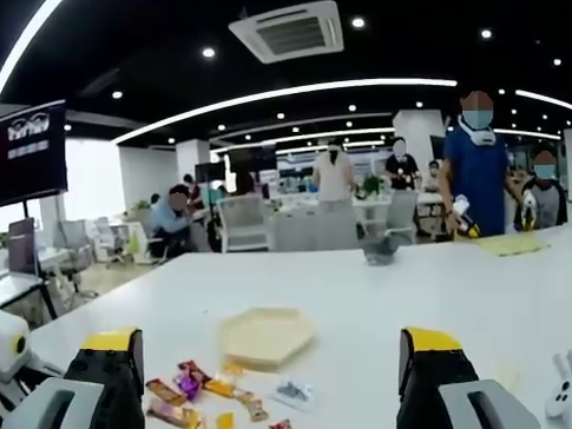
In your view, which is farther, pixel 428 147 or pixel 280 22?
pixel 428 147

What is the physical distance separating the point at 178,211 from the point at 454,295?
8.216ft

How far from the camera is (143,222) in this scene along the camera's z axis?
97.07 inches

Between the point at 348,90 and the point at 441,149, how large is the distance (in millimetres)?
2322

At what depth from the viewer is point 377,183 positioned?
312.5 cm

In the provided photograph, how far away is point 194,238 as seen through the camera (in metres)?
2.567

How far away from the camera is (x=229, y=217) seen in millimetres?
2267

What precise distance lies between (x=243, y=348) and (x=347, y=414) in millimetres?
264

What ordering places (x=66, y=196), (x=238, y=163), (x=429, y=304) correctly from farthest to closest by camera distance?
(x=66, y=196) → (x=238, y=163) → (x=429, y=304)

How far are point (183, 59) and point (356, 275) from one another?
3.200m

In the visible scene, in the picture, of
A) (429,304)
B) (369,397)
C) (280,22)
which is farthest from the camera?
(280,22)

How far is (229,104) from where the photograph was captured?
411.7 centimetres

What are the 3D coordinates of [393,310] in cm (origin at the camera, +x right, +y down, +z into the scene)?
(27.4, 24.1, 55.8)

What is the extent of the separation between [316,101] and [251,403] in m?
5.562

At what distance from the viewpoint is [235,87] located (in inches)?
146.02

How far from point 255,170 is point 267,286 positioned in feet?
8.059

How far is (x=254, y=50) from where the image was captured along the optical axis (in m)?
2.150

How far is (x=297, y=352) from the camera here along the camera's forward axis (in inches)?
17.68

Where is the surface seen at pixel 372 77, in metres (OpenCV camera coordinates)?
(1.484, -2.312, 3.593)

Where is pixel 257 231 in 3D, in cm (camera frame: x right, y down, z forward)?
(-26.6, 16.2, 235.0)

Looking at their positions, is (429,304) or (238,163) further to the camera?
(238,163)

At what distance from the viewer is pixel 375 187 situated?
10.331ft
